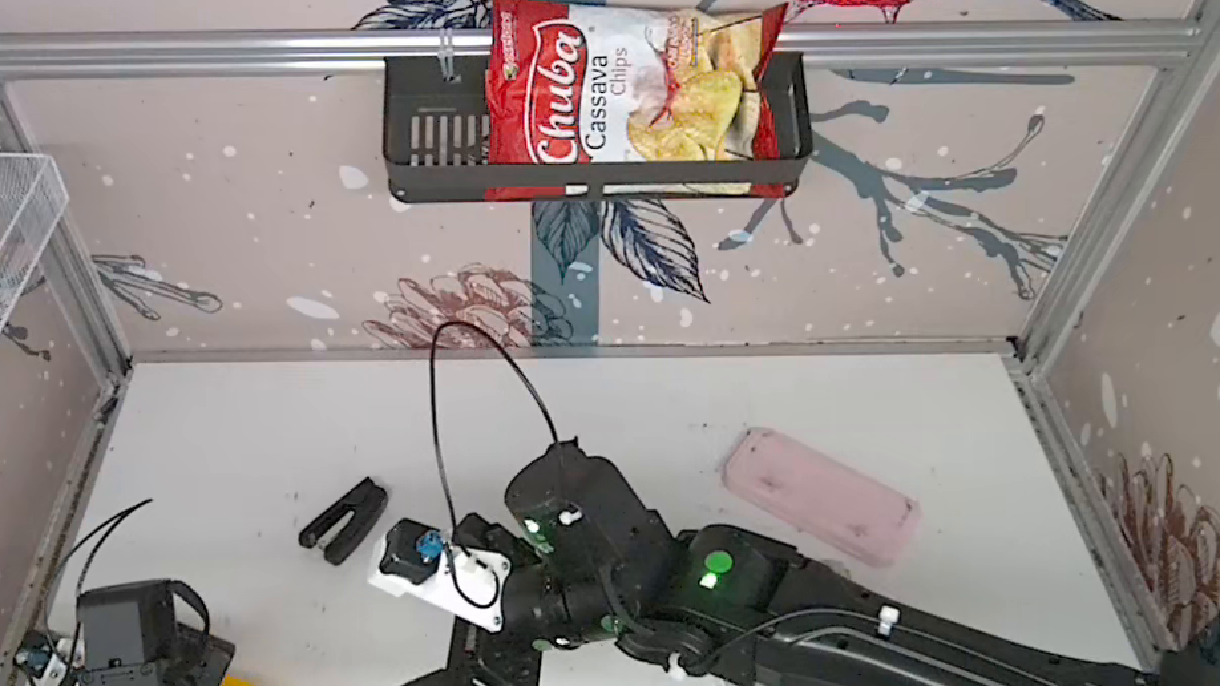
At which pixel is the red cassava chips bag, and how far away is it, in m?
(570, 81), 0.891 m
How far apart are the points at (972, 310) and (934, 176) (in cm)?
20.9
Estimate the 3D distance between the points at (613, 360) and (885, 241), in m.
0.366
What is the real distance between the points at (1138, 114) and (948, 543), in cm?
48.8
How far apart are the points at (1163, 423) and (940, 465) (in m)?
0.261
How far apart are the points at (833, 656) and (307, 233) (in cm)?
84.0
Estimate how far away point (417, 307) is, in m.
1.227
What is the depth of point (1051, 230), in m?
1.142
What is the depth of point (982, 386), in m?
1.225
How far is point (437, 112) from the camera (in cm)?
96.2
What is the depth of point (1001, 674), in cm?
47.5
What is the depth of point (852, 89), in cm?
101.1
